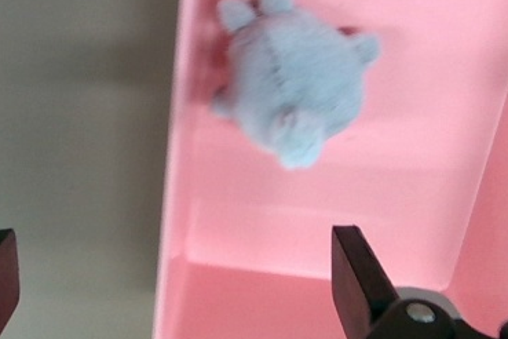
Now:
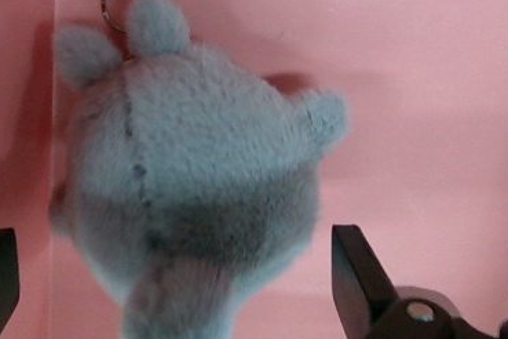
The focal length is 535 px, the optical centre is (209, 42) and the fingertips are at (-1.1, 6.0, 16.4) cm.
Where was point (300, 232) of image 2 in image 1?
[354, 106]
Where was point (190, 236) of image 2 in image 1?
[301, 99]
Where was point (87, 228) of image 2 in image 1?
[245, 99]
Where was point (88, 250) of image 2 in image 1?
[245, 110]
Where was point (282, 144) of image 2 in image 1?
[345, 58]
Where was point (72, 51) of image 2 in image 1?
[229, 11]
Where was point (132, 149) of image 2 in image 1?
[271, 58]
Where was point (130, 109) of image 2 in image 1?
[267, 39]
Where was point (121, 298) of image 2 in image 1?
[267, 126]
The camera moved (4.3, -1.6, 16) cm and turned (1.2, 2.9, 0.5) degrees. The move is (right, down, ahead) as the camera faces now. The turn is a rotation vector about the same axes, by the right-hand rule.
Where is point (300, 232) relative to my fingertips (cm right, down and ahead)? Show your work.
Same point in image 1: (354, 106)
Lens distortion: small
Corrected for the turn = (354, 106) rotated by (-1.2, -2.9, -0.5) degrees = (326, 115)
Shift in y = 115 - 232 = -117 px
Pixels from centre = 115 - 42 = 73 px
Depth = (focal length * move down - pixels from centre * move ahead) / shift = (535 * (-1.6) - 73 * 16) / (-117) = (-856 - 1168) / (-117) = -2024 / (-117) = 17.3 cm
Right of the camera = (x - centre x) * depth / focal length = (300 - 209) * 17.3 / 535 = 2.9 cm
Down from the camera = (y - centre y) * depth / focal length = (232 - 42) * 17.3 / 535 = 6.1 cm
From the fingertips = (right, down, depth) - fingertips = (2.9, 6.1, 17.3) - (-1.1, 6.0, 16.4) = (4.0, 0.1, 0.9) cm
Between the fingers? maybe
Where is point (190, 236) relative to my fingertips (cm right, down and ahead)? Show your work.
Same point in image 1: (301, 99)
Lens distortion: small
Corrected for the turn = (301, 99) rotated by (-1.2, -2.9, -0.5) degrees = (274, 109)
Shift in y = 109 - 236 = -127 px
Pixels from centre = 109 - 42 = 67 px
Depth = (focal length * move down - pixels from centre * move ahead) / shift = (535 * (-1.6) - 67 * 16) / (-127) = (-856 - 1072) / (-127) = -1928 / (-127) = 15.2 cm
Right of the camera = (x - centre x) * depth / focal length = (190 - 209) * 15.2 / 535 = -0.5 cm
Down from the camera = (y - centre y) * depth / focal length = (236 - 42) * 15.2 / 535 = 5.5 cm
From the fingertips = (right, down, depth) - fingertips = (-0.5, 5.5, 15.2) - (-1.1, 6.0, 16.4) = (0.6, -0.5, -1.2) cm
Between the fingers? yes
